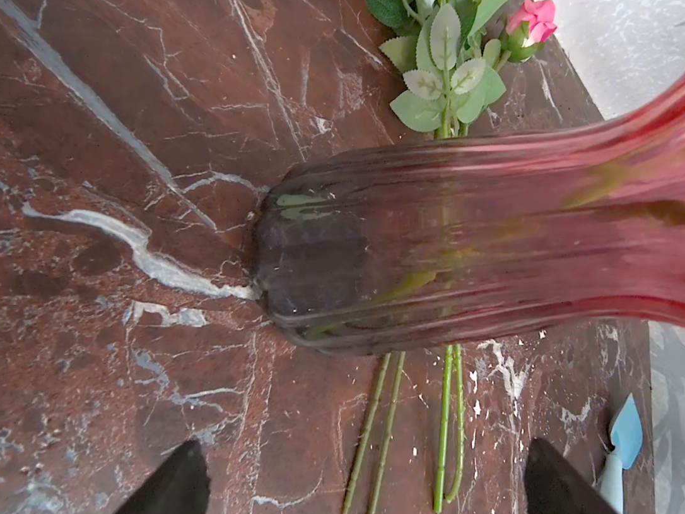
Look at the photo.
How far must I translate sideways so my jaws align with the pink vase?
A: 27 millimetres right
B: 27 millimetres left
A
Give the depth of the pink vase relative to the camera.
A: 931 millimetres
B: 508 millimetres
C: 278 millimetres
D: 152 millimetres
D
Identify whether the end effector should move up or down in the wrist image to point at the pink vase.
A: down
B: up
B
